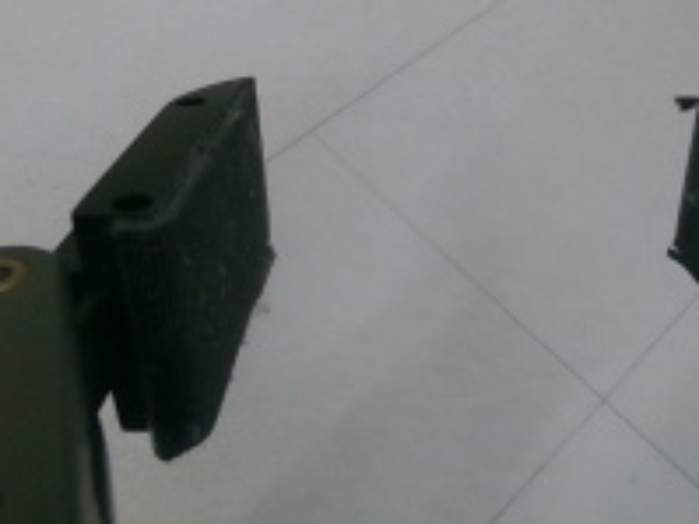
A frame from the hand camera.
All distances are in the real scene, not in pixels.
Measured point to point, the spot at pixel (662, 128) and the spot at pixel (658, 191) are 0.020 metres apart.
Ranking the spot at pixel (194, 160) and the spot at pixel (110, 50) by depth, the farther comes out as the spot at pixel (110, 50).
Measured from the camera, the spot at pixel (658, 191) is 0.177 metres away.
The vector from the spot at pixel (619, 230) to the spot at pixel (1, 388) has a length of 0.142 metres.
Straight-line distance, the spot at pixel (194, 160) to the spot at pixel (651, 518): 0.111 metres.
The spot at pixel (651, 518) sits 0.144 metres from the camera.
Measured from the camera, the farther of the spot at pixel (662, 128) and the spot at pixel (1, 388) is the spot at pixel (662, 128).
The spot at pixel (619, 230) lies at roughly 0.173 metres from the camera.
